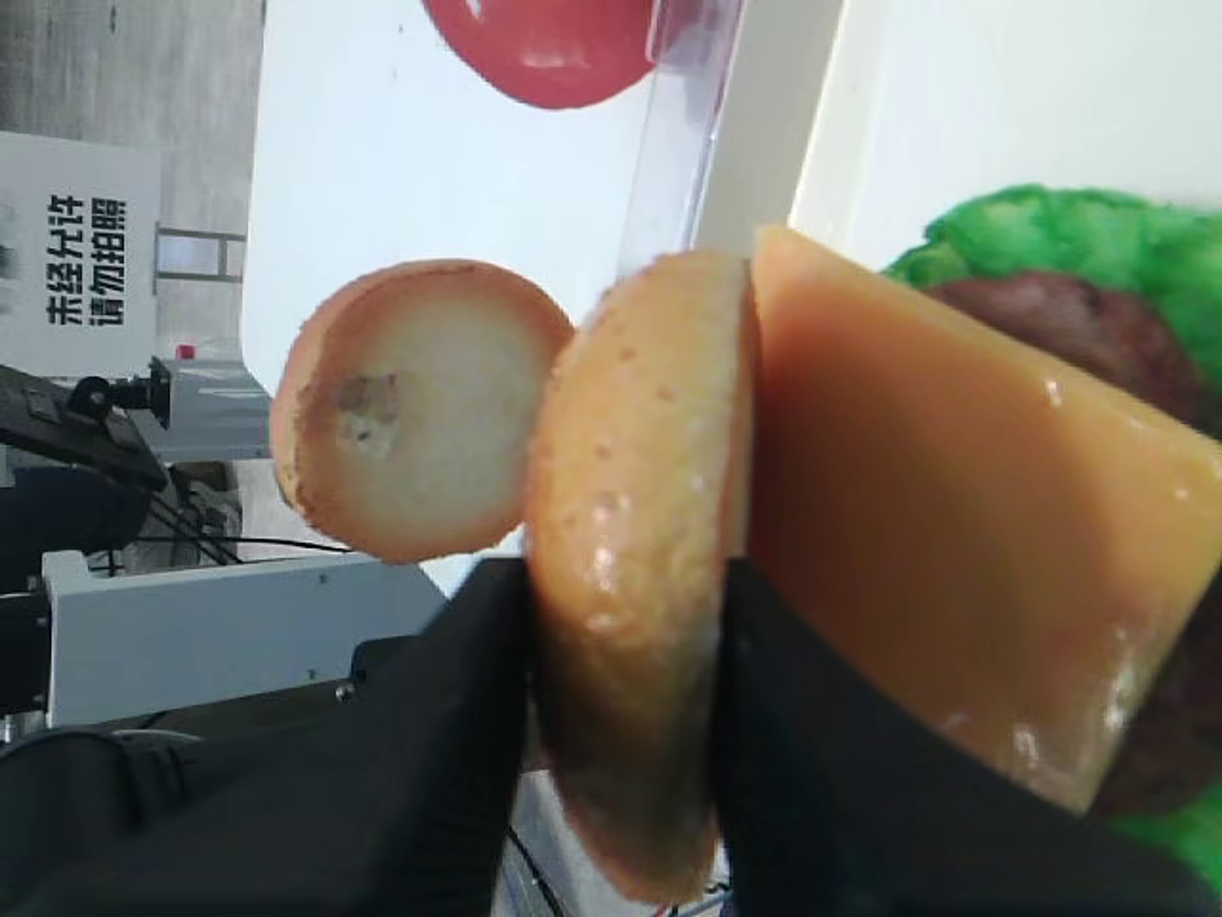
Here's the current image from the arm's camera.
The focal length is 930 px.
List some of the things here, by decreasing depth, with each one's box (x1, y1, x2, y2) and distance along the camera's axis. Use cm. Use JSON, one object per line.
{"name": "white tray", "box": [241, 0, 743, 392], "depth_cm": 46.0}
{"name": "red tomato slice", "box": [426, 0, 653, 109], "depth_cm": 24.5}
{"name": "white tray", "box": [790, 0, 1222, 269], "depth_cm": 21.2}
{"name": "brown burger patty", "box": [924, 271, 1222, 816], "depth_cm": 13.6}
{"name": "orange cheese slice", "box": [750, 227, 1222, 810], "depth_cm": 12.6}

